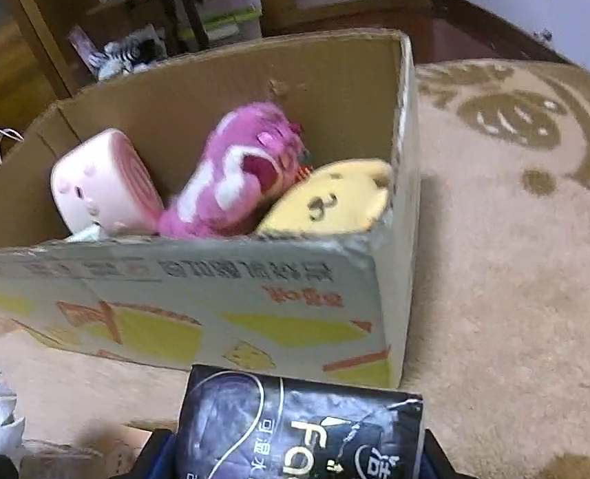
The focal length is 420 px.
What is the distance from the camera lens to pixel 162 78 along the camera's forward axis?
0.795ft

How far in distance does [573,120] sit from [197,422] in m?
0.378

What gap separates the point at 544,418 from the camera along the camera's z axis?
0.159 meters

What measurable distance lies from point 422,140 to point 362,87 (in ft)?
0.338

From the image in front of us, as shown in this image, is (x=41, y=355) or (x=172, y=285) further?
(x=41, y=355)

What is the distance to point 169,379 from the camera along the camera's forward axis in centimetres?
21.8

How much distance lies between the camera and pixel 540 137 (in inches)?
11.41

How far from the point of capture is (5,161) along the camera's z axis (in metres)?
0.231

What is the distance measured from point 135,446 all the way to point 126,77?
0.222m

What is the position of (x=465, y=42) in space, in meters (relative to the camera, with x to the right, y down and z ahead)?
(0.677, -0.841, 1.514)

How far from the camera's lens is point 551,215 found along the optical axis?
0.231 m

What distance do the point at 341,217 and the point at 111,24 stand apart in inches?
57.12

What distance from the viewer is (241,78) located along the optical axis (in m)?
0.234

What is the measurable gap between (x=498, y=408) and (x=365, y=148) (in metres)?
0.159

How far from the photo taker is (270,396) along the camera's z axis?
9.9 cm

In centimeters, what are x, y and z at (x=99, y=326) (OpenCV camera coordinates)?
(-9.8, 4.0, 19.4)

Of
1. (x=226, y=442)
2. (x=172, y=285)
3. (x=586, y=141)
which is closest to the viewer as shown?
(x=226, y=442)

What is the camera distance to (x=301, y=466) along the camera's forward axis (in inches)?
3.45

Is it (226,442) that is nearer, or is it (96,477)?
(226,442)

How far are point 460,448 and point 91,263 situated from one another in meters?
0.171

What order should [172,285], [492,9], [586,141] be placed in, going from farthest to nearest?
[492,9], [586,141], [172,285]

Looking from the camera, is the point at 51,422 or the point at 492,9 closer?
the point at 51,422

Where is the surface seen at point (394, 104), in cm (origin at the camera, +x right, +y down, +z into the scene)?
(5.3, -7.5, 21.8)
